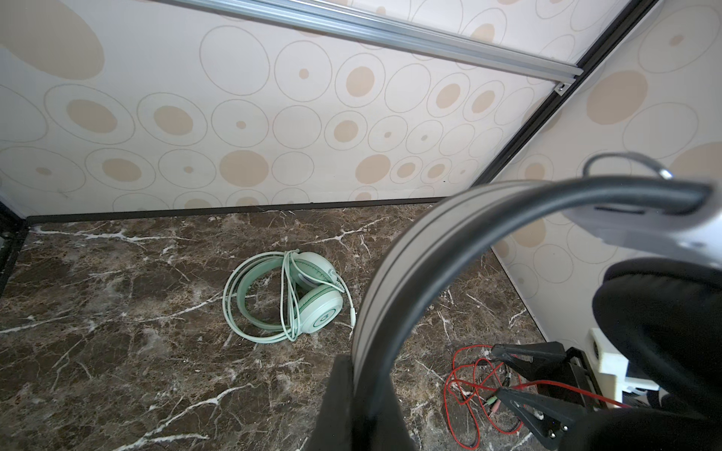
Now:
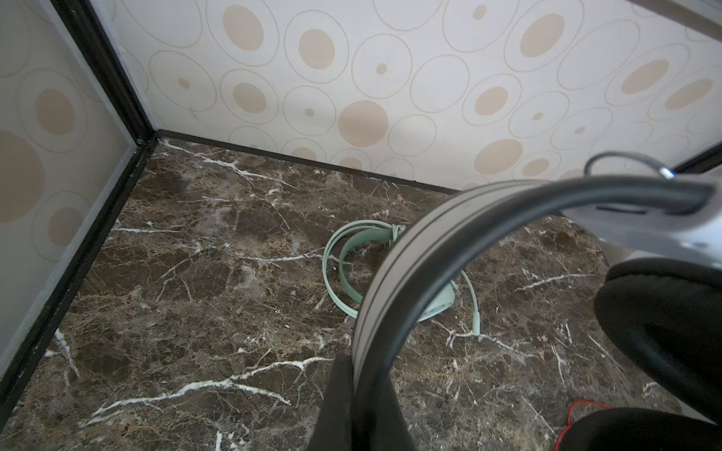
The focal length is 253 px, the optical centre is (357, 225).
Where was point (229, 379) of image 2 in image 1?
[143, 437]
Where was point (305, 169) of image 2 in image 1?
[200, 219]
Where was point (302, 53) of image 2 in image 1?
[161, 125]
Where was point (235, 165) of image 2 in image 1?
[122, 233]
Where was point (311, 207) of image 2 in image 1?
[209, 254]
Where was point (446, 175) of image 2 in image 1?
[337, 192]
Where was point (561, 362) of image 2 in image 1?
[445, 322]
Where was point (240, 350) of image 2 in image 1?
[152, 407]
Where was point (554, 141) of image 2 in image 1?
[410, 148]
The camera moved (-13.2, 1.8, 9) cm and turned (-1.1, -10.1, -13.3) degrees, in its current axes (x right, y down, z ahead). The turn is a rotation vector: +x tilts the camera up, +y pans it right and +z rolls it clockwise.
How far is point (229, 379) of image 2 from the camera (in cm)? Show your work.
In image 1: (143, 437)
Lens distortion: small, but non-square pixels can throw off triangulation
Depth by eye ≈ 34.9 cm
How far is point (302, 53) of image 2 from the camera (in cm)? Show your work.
In image 1: (161, 125)
Lens distortion: small, but non-square pixels can throw off triangulation
Depth by eye ≈ 41.3 cm
